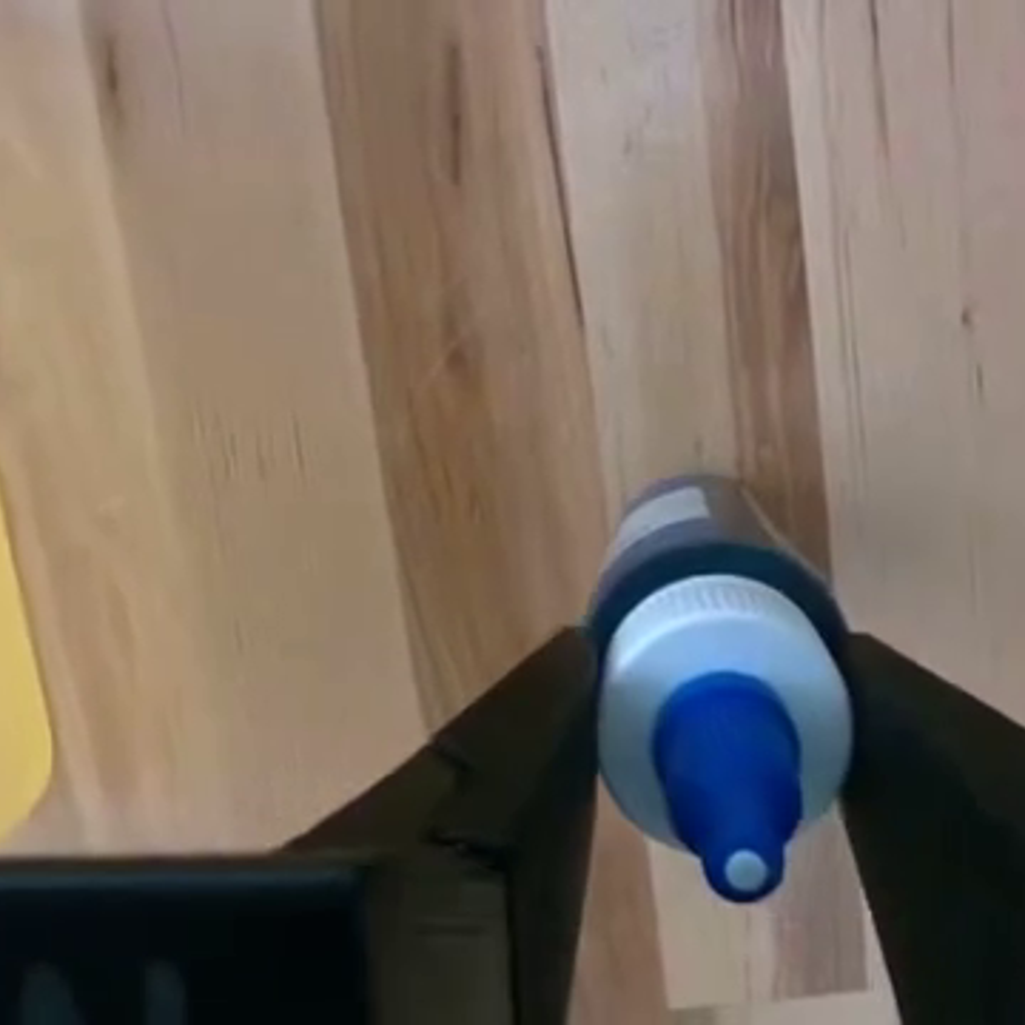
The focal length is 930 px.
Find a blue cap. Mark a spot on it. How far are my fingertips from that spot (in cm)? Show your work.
Where the fingertips would meet: pixel (736, 681), depth ~ 11.0 cm
Blue cap: pixel (713, 698), depth ~ 8.6 cm
Forward = object depth - fingertip depth = 8.6 - 11.0 = -2.4 cm
Right of the fingertips ~ -0.4 cm
Down from the fingertips ~ -0.2 cm
Straight-line distance = sqrt(forward**2 + right**2 + down**2) = sqrt((-2.4)**2 + (-0.4)**2 + (-0.2)**2) = 2.4 cm
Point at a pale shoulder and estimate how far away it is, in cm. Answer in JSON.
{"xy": [622, 670], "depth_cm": 9.0}
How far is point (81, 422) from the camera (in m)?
0.18
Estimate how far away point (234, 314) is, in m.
0.18
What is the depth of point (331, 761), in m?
0.19
